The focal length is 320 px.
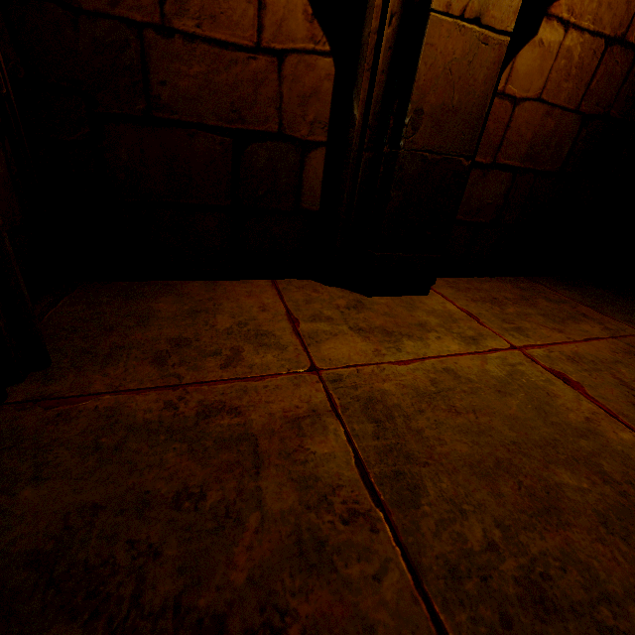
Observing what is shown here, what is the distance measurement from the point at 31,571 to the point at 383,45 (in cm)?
213

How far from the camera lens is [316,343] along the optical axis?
57.2 inches

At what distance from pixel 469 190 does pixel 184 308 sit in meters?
1.96

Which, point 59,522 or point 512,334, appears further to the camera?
point 512,334

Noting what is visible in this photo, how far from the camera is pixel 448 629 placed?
627 mm

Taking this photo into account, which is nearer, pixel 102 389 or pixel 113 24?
pixel 102 389

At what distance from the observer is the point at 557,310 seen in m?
2.16

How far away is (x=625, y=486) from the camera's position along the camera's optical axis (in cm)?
97

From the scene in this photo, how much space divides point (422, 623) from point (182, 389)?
0.90 metres

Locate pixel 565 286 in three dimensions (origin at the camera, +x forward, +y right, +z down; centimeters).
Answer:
(265, 206, -26)

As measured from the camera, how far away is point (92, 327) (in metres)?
1.36

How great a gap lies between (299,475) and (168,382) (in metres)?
0.58

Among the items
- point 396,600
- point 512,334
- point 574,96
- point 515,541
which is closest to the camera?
point 396,600

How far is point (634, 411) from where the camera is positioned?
4.27 ft

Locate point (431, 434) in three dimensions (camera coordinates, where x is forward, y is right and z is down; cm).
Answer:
(106, 38, 39)

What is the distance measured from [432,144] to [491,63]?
42 cm

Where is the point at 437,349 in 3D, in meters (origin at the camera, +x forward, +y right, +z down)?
(1.53, 0.58, 0.16)

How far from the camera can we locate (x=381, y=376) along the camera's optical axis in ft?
4.27

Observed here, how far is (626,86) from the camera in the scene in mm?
2119

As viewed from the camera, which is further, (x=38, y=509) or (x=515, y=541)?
(x=515, y=541)

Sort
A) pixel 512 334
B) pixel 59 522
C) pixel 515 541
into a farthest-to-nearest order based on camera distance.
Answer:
pixel 512 334, pixel 515 541, pixel 59 522

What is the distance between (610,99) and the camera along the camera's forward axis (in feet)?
6.99

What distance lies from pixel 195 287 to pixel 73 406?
0.94 meters
